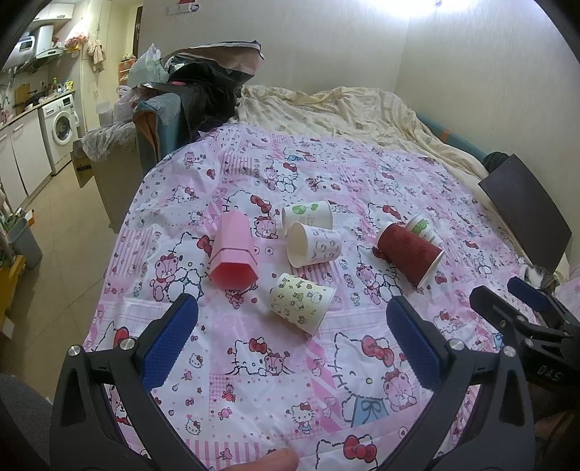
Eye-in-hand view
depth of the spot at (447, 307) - 33.0 centimetres
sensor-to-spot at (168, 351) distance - 7.3 centimetres
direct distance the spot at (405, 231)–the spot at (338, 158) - 42.2 centimetres
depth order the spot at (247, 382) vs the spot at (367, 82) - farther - the spot at (367, 82)
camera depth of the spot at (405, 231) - 38.8 centimetres
